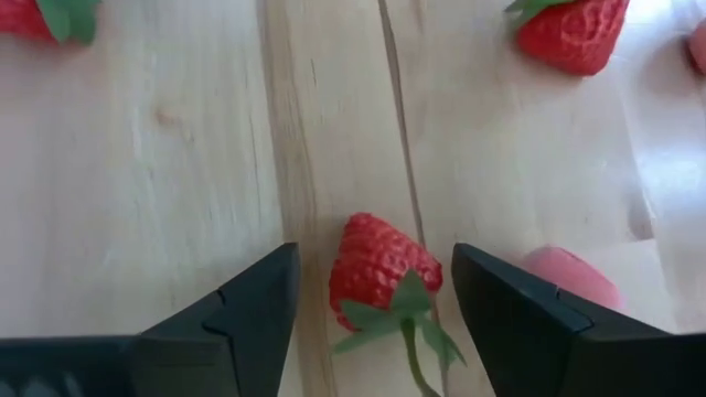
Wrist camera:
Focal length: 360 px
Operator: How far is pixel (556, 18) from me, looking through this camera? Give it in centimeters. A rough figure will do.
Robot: 11 cm
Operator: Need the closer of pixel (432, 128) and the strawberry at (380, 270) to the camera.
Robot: The strawberry at (380, 270)
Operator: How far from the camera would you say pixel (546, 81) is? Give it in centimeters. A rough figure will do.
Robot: 13 cm
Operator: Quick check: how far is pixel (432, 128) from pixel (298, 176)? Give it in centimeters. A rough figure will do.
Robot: 5 cm
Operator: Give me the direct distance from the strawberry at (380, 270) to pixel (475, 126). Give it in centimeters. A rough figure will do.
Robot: 6 cm
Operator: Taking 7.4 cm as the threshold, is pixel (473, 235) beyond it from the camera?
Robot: Yep
